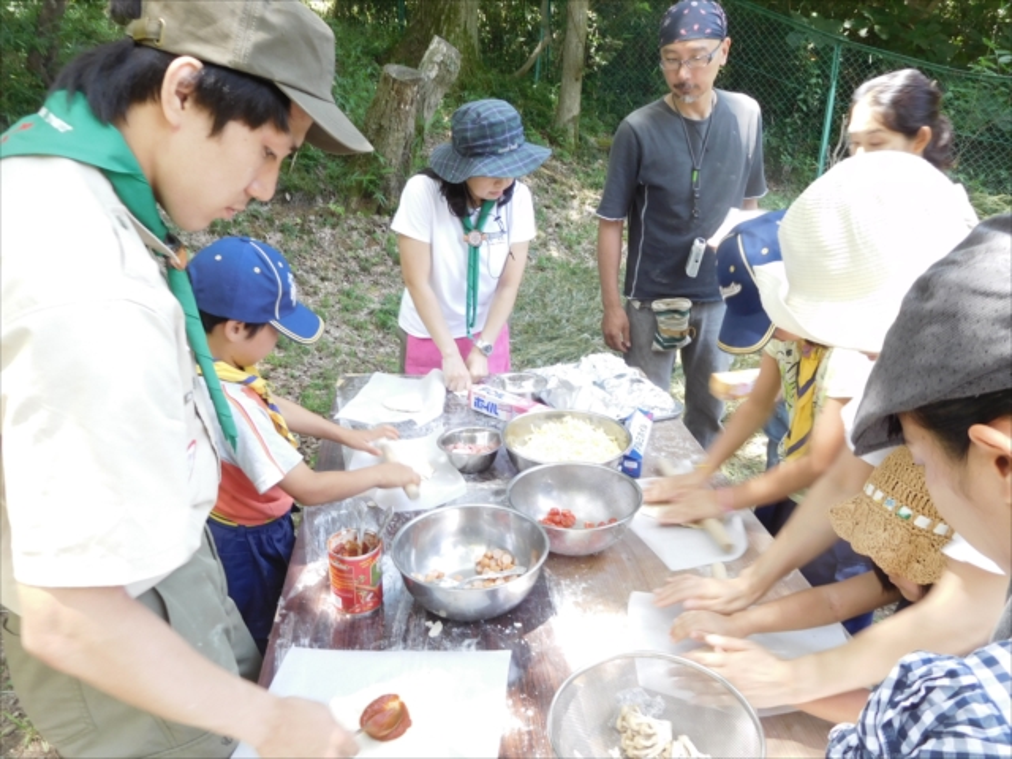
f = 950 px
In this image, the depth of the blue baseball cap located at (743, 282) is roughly 6.1ft.
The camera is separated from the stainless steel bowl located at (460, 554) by 4.8ft.
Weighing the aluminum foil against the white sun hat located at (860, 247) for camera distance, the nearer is the white sun hat.
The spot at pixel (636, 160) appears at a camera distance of 7.9ft.
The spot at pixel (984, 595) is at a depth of 3.8ft.
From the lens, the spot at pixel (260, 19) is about 3.5ft away.
